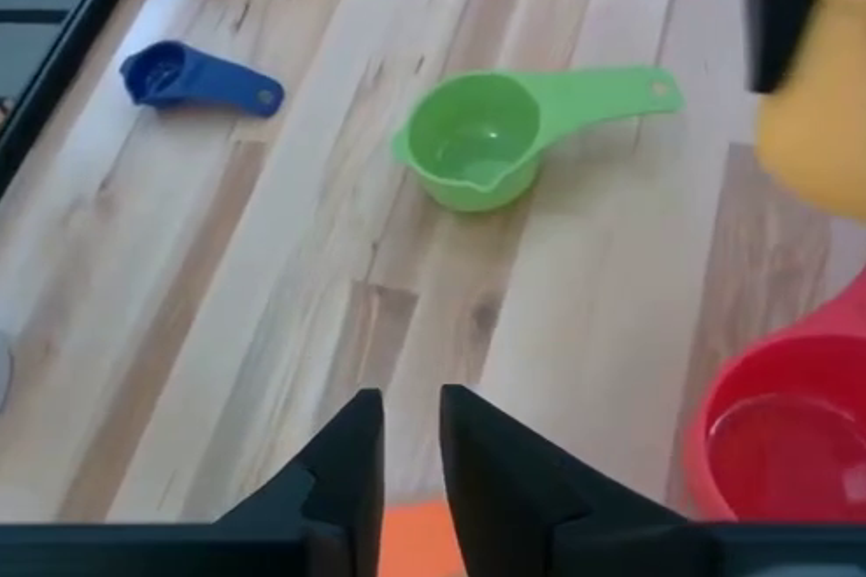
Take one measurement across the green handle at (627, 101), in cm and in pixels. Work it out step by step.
Real size ~ 7.0 cm
Opposite edges: (541, 107), (683, 98)
Apparent size = sqrt((683 - 541)**2 + (107 - 98)**2) = 142 px
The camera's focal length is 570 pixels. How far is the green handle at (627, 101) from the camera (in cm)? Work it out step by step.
Distance from the camera = focal length * real size / apparent size = 570 * 7.0 / 142 = 28.1 cm
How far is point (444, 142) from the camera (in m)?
0.320
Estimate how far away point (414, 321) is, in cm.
30.2
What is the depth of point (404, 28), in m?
0.386
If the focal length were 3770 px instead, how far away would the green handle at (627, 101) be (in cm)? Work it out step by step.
Distance from the camera = focal length * real size / apparent size = 3770 * 7.0 / 142 = 185.8 cm
